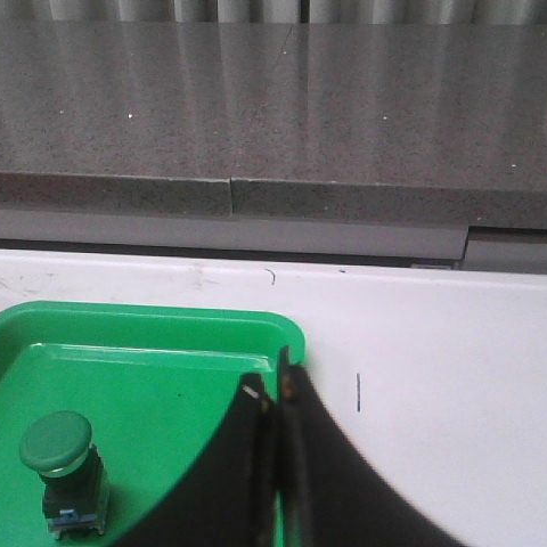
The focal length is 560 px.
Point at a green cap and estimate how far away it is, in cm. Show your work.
Position in the image: (54, 447)
Edges: (41, 473), (72, 411)
Span in pixels = sqrt((72 - 41)**2 + (473 - 411)**2) = 69 px
Actual span ~ 3.6 cm
Distance from the camera = focal length * actual span / span in pixels = 560 * 3.6 / 69 = 29.2 cm
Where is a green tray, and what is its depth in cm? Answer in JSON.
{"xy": [152, 373], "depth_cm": 44.7}
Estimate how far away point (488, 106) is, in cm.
65.7
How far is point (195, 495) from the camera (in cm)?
7.1
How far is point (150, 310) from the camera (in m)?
0.47
